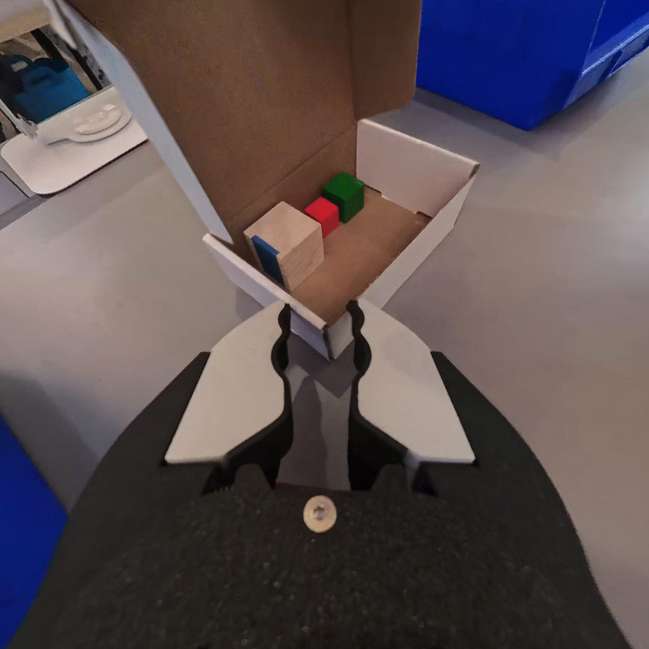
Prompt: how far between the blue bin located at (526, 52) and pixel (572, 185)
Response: 4.6 inches

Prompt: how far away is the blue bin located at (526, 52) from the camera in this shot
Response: 9.0 inches

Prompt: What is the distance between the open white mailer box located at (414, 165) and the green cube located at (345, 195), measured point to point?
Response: 2.2 inches

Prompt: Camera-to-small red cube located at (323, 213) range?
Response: 8.5 inches

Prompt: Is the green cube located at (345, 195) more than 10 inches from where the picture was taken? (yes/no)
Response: no

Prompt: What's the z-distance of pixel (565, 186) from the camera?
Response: 9.2 inches

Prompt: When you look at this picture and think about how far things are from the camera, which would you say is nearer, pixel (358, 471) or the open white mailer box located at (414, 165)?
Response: pixel (358, 471)

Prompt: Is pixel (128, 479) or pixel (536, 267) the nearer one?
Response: pixel (128, 479)

